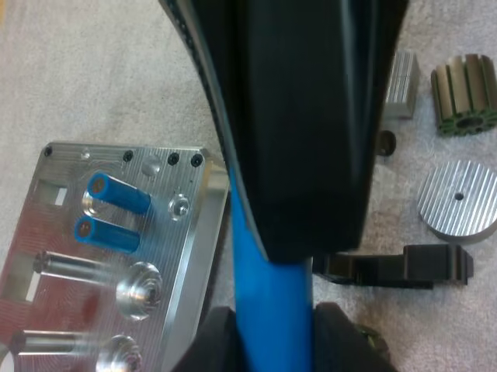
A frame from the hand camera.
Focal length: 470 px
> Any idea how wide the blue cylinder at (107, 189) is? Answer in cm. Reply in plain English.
1.6 cm wide.
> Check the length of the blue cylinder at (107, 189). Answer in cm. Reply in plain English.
It measures roughly 4.7 cm.
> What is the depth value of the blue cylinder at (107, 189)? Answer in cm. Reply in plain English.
Estimated at 31.3 cm.
